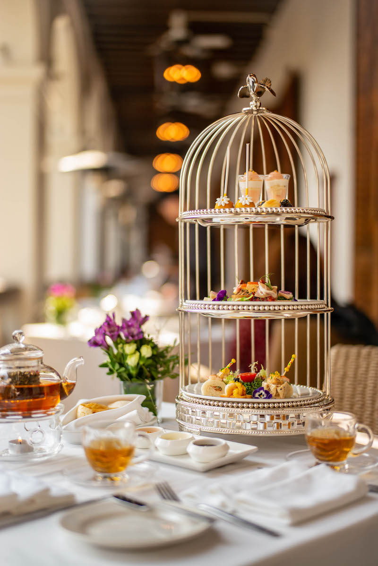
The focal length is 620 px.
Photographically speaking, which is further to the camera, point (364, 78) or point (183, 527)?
point (364, 78)

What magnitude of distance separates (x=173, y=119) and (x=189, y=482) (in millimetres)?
7297

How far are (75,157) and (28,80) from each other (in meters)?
1.19

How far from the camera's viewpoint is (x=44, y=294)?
21.1 ft

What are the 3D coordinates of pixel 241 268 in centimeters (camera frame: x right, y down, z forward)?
(94, -26, 1095)

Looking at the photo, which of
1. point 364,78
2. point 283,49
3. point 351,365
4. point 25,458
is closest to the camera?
point 25,458

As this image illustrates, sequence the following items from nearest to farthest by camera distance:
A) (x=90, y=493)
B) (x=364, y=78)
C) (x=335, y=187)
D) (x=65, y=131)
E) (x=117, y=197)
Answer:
(x=90, y=493) → (x=364, y=78) → (x=335, y=187) → (x=65, y=131) → (x=117, y=197)

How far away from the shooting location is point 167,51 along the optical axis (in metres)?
6.07

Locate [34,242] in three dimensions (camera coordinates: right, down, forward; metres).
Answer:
(-1.50, -0.39, 5.98)

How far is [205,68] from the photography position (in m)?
8.82

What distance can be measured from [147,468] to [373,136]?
12.1 ft

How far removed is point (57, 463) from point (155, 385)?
0.46 m

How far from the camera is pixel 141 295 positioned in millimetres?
6461

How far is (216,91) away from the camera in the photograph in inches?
438

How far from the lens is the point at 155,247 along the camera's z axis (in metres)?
26.8

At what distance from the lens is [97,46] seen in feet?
29.9

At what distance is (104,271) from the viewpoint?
14.6 meters

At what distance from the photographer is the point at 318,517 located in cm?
101

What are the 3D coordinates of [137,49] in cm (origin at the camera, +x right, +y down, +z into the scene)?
(-73, -334, 882)

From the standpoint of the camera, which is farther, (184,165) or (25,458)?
(184,165)

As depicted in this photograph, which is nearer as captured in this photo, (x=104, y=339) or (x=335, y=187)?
(x=104, y=339)

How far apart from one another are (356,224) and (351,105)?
0.95m

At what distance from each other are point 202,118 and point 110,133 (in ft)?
7.14
